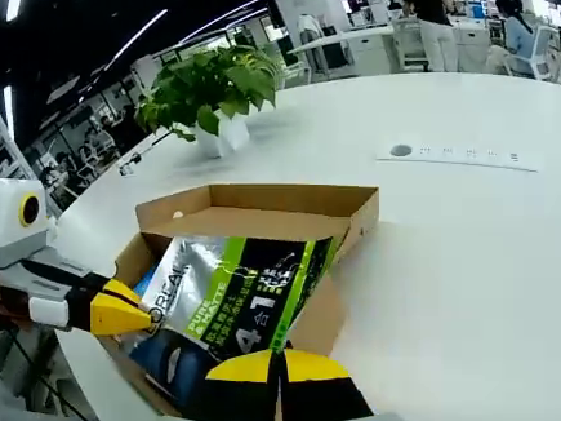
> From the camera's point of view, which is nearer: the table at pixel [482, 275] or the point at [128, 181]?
table at pixel [482, 275]
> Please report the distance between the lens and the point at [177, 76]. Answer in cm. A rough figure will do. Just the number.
53
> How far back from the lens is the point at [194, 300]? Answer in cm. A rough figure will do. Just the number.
17
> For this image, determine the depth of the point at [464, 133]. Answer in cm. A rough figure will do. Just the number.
42
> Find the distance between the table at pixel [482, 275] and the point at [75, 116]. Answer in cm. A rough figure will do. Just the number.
701
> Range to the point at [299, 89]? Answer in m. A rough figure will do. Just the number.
1.03
